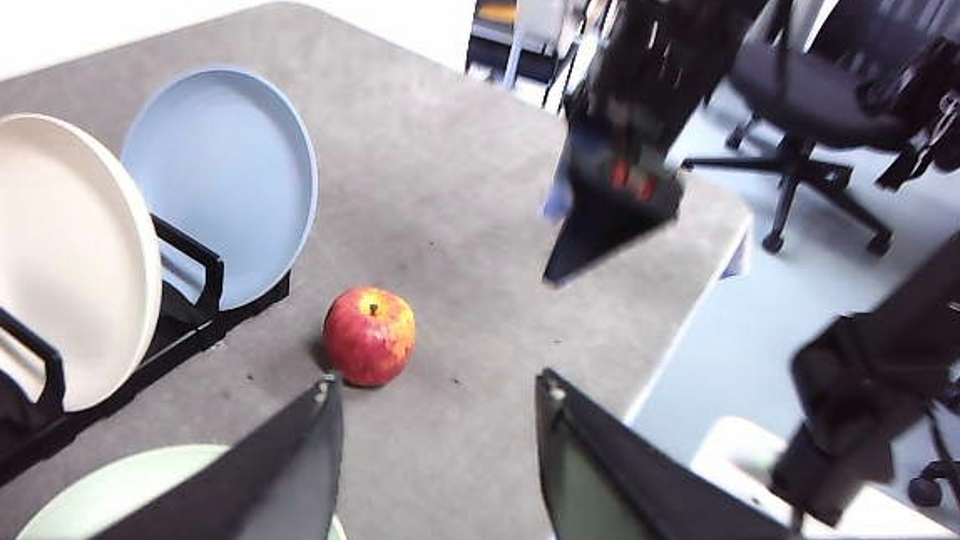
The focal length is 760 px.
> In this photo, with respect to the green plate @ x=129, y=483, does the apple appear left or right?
right
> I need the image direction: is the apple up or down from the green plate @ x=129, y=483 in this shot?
up
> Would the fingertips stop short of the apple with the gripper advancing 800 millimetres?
No.
